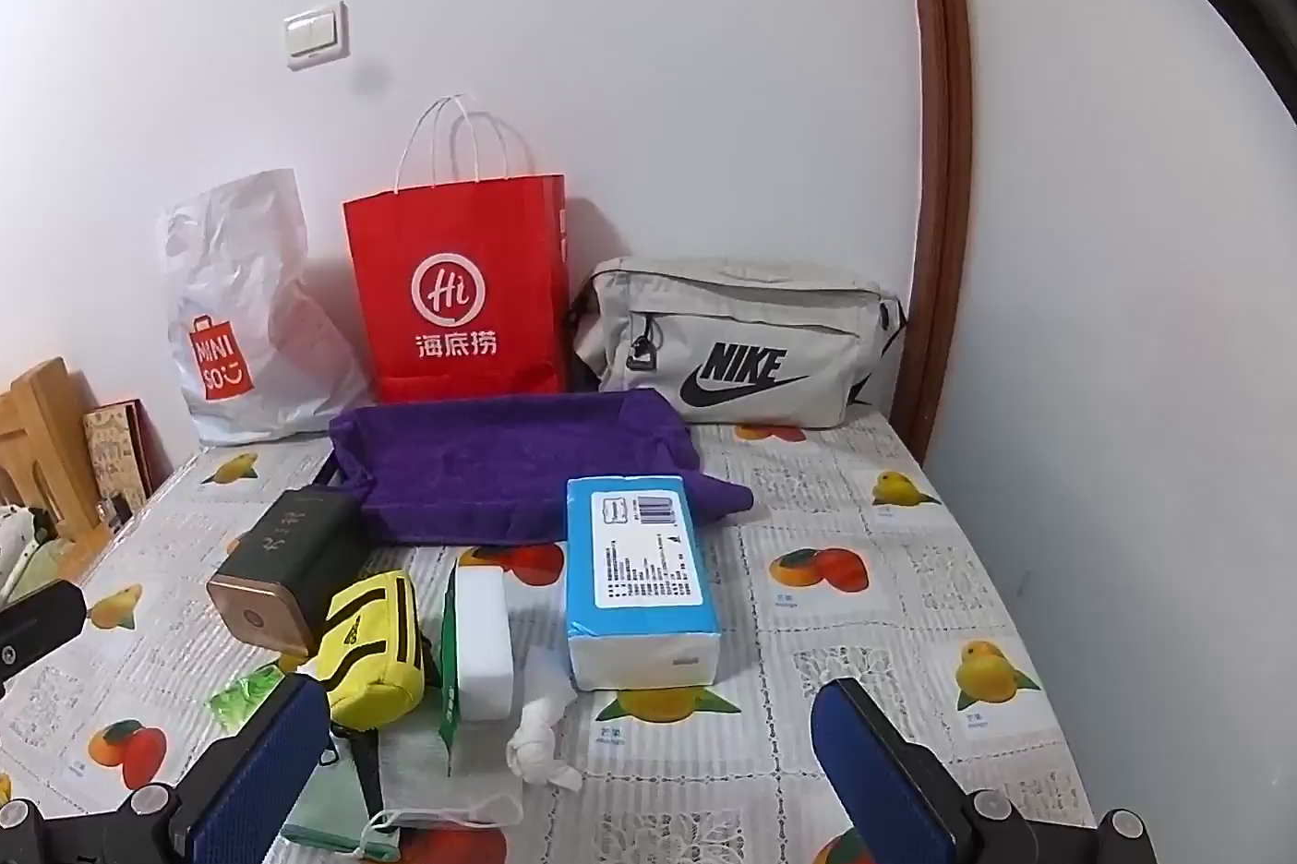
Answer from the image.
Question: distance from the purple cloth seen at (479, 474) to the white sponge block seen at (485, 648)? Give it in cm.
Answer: approximately 28.1cm

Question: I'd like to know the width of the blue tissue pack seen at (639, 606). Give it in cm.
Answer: approximately 8.7cm

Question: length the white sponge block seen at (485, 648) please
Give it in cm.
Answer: approximately 9.2cm

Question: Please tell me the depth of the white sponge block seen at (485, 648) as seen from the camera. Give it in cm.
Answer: approximately 29.8cm

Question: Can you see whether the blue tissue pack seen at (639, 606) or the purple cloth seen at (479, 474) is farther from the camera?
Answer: the purple cloth

